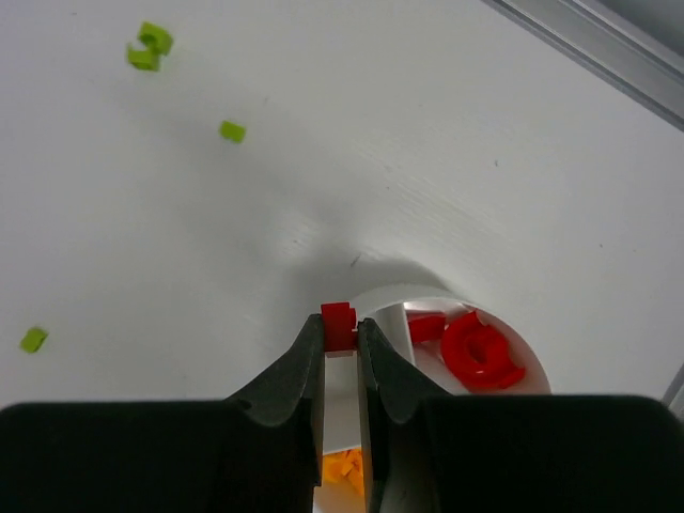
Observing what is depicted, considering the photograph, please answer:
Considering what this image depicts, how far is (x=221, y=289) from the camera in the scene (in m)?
0.31

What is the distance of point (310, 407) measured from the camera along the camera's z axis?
7.5cm

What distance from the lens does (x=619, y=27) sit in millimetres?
315

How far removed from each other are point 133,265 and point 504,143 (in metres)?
0.29

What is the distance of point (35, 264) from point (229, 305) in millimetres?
143

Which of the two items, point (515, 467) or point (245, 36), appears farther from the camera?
point (245, 36)

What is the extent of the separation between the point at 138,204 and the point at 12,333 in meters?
0.13

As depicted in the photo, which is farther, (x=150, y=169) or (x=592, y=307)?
(x=592, y=307)

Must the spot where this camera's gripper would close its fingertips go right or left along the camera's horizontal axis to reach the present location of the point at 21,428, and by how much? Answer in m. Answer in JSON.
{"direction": "left", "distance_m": 0.023}

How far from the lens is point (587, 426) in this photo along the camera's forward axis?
0.03 metres

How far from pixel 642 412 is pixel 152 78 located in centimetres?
34.1

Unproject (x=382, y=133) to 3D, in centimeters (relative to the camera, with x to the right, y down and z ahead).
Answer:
(2.4, -9.4, 30.8)

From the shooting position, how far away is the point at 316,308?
0.32 metres

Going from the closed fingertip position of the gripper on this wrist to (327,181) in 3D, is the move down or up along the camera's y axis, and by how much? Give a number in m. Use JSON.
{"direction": "up", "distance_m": 0.080}

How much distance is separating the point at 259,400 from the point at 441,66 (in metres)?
0.30

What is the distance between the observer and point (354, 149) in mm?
308

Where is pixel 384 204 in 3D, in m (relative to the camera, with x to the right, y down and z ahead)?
(0.025, -0.042, 0.312)

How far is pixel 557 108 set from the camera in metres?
0.31

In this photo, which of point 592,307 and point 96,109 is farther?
point 592,307

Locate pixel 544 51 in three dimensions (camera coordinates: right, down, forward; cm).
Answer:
(14.4, -15.5, 30.8)

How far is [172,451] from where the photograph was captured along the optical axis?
3.2cm

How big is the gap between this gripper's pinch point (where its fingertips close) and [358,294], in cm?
16.7

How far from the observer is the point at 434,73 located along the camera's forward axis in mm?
306

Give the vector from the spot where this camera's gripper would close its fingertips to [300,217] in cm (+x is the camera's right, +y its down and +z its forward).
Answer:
(-3.3, -5.4, 16.1)

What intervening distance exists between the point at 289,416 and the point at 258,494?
13 millimetres
